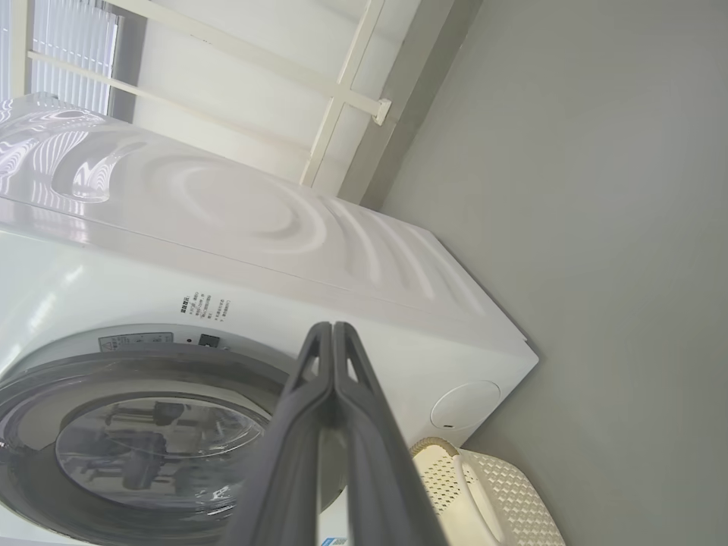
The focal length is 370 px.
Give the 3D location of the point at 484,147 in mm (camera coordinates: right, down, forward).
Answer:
(252, -268, 852)

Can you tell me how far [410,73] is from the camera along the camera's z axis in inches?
44.84

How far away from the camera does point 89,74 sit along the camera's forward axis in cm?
103.5

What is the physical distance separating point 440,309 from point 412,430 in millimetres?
192

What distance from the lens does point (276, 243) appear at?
0.490 meters

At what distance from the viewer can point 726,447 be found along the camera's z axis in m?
0.365

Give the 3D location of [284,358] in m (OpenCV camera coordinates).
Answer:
(-0.098, 0.102, 0.433)

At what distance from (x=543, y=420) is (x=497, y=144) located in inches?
21.58

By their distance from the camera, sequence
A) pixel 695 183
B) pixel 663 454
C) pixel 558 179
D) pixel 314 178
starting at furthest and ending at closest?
1. pixel 314 178
2. pixel 558 179
3. pixel 695 183
4. pixel 663 454

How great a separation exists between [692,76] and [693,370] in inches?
14.30

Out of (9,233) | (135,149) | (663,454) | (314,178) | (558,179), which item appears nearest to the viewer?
(9,233)

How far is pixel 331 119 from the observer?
48.24 inches

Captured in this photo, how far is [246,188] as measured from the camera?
2.059ft

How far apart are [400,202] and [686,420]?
33.73 inches

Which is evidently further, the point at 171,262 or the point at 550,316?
the point at 550,316

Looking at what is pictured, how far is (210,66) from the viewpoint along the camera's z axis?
3.692ft

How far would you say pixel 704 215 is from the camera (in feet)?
1.477

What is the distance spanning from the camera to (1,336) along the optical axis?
1.089 feet

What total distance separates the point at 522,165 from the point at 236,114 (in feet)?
2.986

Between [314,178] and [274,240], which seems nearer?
[274,240]

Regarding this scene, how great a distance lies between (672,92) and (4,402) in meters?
0.869

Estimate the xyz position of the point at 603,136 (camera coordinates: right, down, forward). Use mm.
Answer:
(350, -201, 600)

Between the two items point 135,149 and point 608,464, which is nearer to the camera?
point 608,464
